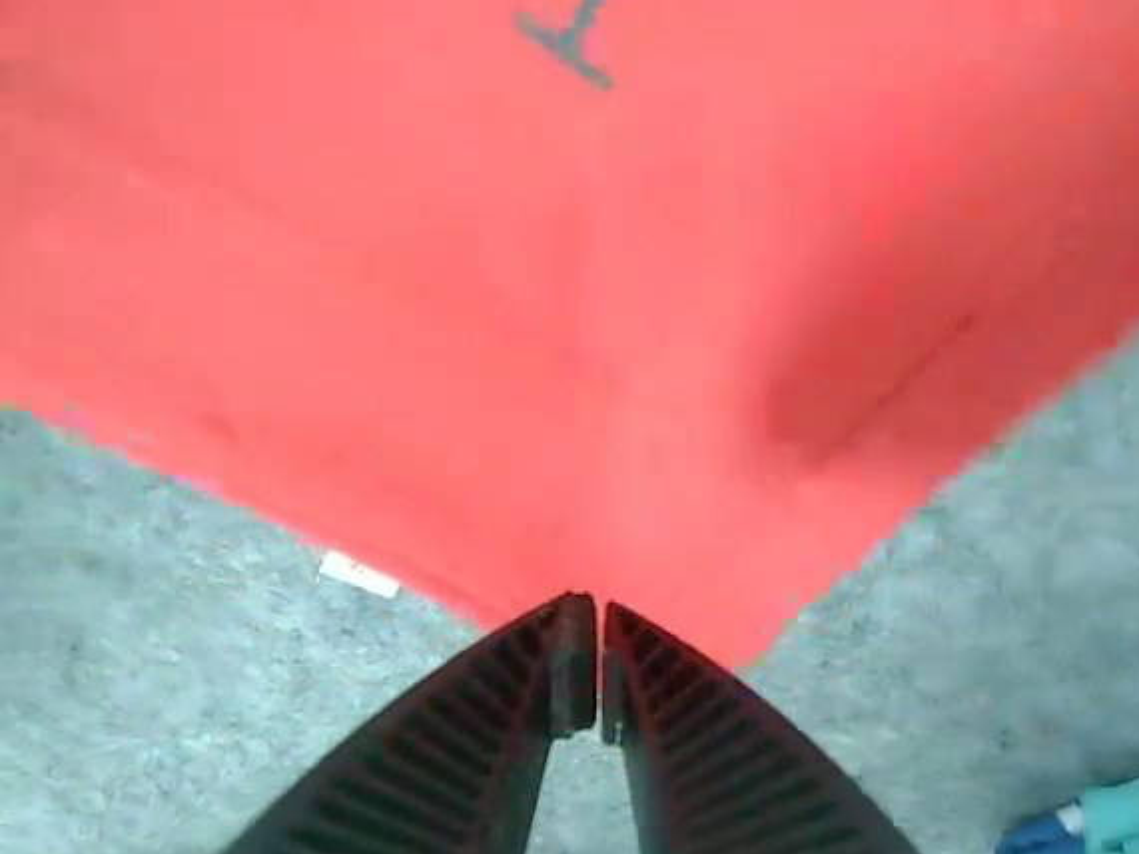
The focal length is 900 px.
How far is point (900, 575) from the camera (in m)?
0.205
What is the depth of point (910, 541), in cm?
20.1
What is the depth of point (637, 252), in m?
0.166
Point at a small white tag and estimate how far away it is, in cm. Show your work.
Location: (340, 565)
Endpoints: (324, 560), (398, 590)
Apparent size = sqrt((398 - 324)^2 + (590 - 560)^2) = 80 px
Actual size ≈ 1.8 cm
Distance = focal length * actual size / apparent size = 900 * 1.8 / 80 = 20.2 cm
